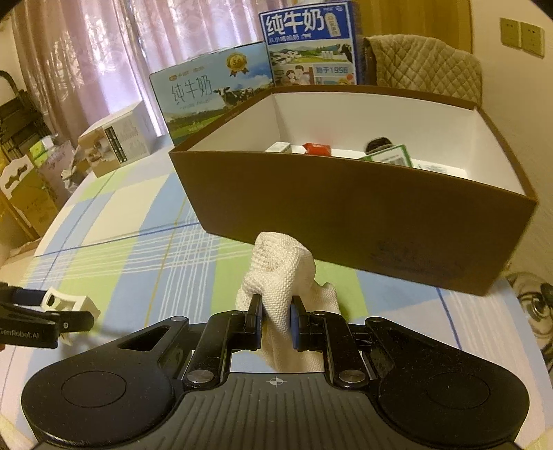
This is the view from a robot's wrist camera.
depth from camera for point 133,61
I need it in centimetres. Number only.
107.0
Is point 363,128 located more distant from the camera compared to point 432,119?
yes
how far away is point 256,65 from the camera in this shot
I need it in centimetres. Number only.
48.3
